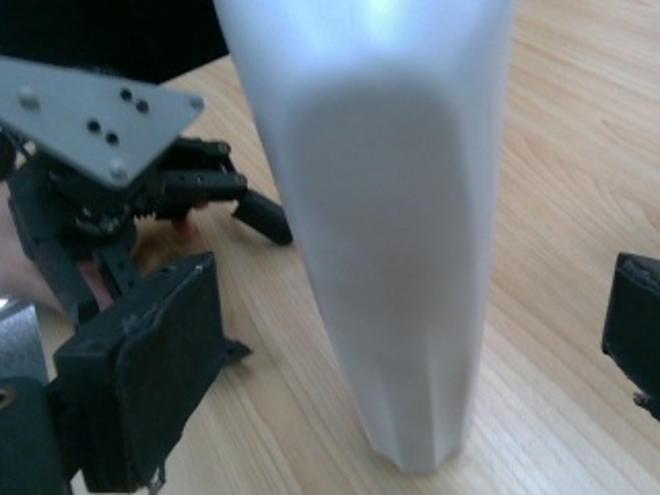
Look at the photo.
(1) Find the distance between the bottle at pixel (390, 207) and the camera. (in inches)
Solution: Around 3.4 in.
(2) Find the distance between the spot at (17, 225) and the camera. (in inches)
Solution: Around 8.5 in.
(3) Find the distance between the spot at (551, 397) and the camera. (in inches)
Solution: Around 7.8 in.
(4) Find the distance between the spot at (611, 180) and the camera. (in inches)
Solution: Around 10.6 in.
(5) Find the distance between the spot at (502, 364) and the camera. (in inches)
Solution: Around 8.4 in.
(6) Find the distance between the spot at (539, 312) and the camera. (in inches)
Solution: Around 8.9 in.
